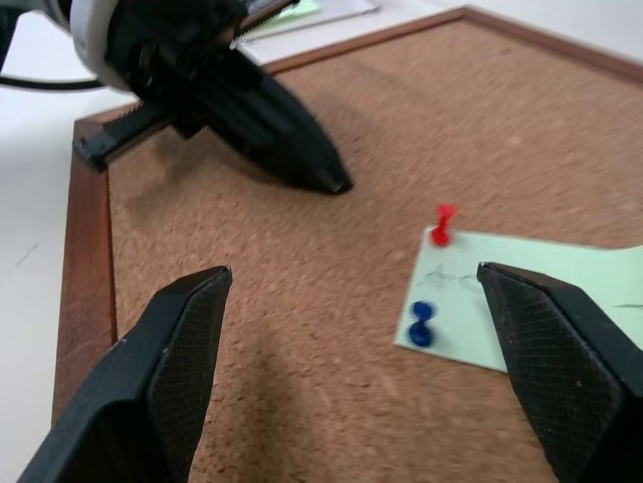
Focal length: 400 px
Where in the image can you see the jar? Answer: Not visible.
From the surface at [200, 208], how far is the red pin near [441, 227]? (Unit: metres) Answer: 0.098 m.
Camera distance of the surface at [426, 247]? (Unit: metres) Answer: 0.138 m.
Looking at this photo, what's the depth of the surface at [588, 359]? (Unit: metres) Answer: 0.064 m.
